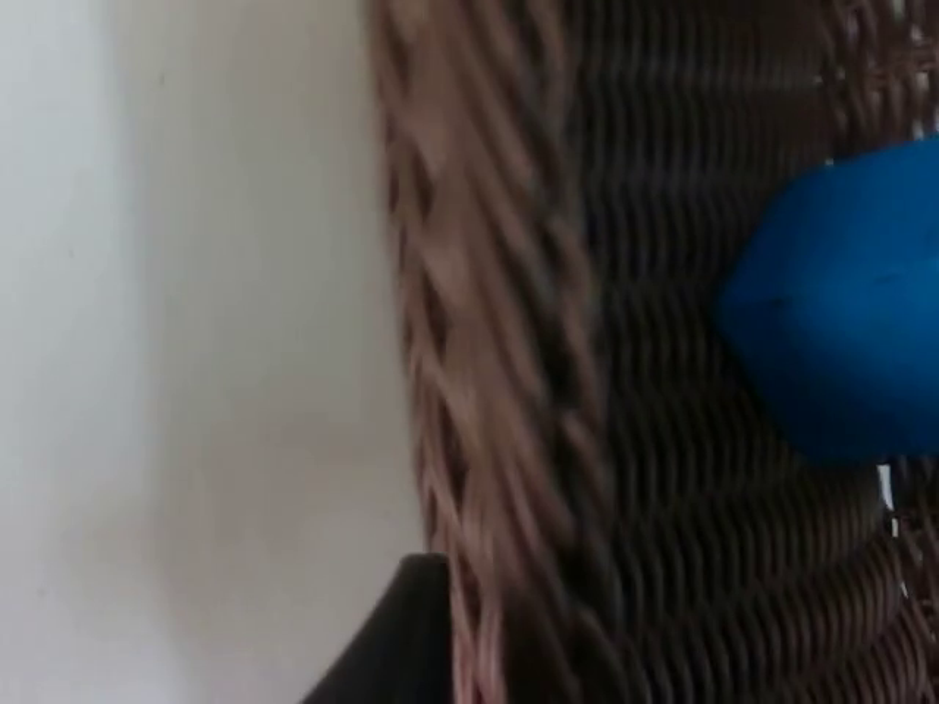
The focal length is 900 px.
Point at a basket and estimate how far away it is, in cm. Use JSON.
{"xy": [592, 153], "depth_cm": 19.0}
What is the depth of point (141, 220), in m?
0.15
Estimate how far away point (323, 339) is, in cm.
16.7
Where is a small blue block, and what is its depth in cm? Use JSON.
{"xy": [829, 299], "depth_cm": 18.4}
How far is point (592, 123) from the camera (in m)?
0.19
